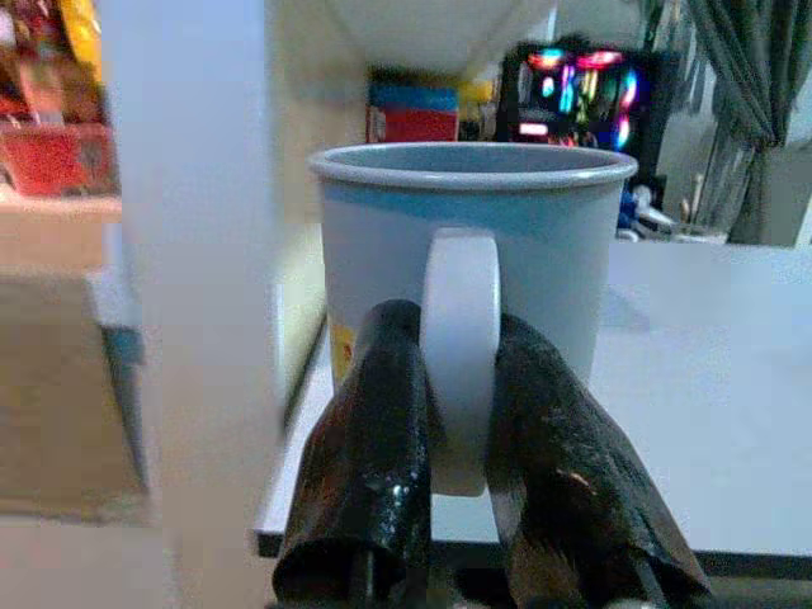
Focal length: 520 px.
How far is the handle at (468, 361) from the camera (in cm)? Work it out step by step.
True size ≈ 1.0 cm
Opposite edges: (423, 359), (494, 363)
Apparent size = √((494 - 423)² + (363 - 359)²) = 71 px
Distance = focal length · true size / apparent size = 520 · 1.0 / 71 = 7.3 cm
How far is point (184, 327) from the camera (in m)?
0.32
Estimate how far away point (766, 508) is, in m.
0.28
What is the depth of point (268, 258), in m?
0.30
